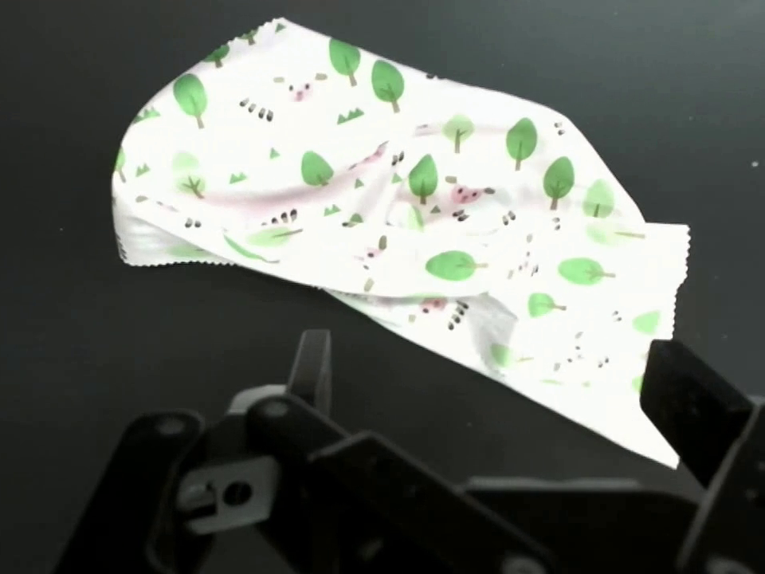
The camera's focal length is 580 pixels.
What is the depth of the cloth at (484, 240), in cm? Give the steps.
Actual size: about 24.0 cm
Edge pixels: (139, 111), (674, 312)
Size in the image = sqrt((674 - 139)^2 + (312 - 111)^2) = 572 px
Distance from the camera = focal length * actual size / size in the image = 580 * 24.0 / 572 = 24.3 cm
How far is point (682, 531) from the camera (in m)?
0.086
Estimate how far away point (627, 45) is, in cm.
25.0
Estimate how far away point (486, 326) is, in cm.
26.7
